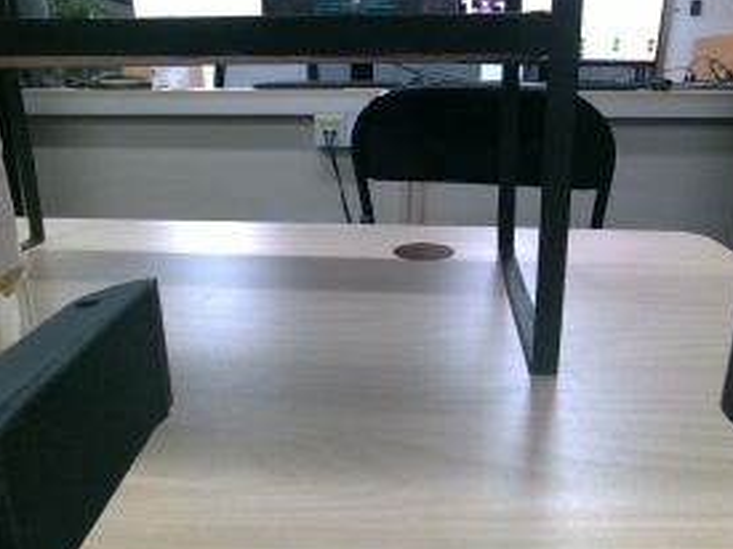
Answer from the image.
The spot at pixel (689, 27) is at a depth of 2811mm.
Comparing how far the spot at pixel (233, 326) and the spot at pixel (595, 209) are from the camera, the nearer is the spot at pixel (233, 326).
Going straight from the spot at pixel (94, 203) to the spot at pixel (329, 171) covers 699mm.
The depth of the spot at pixel (345, 470) is 236mm.
